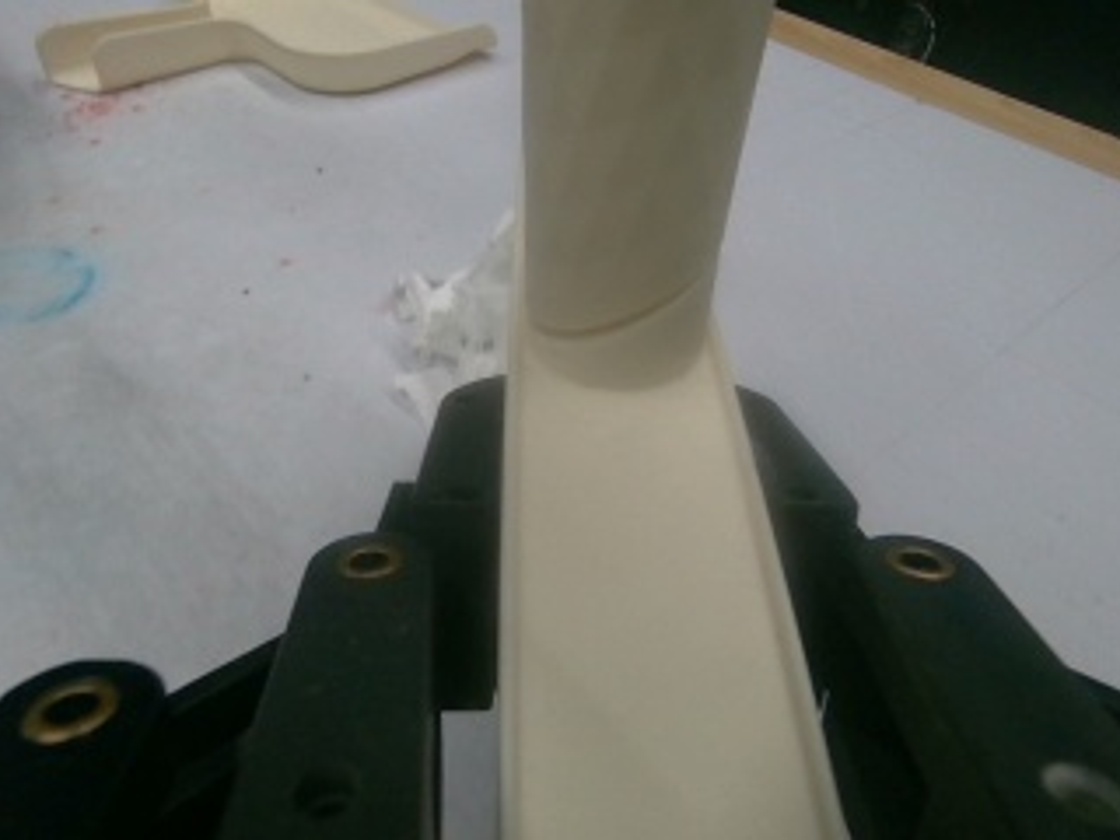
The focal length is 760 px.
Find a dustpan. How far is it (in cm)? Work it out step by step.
Pixel: (106, 54)
Endpoints: (40, 47), (491, 47)
Apparent size = 491 - 40 = 451 px
Actual size ≈ 20.4 cm
Depth = focal length × actual size / apparent size = 760 × 20.4 / 451 = 34.4 cm
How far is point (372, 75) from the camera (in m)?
0.348
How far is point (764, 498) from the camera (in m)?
0.084
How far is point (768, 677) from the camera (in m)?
0.067
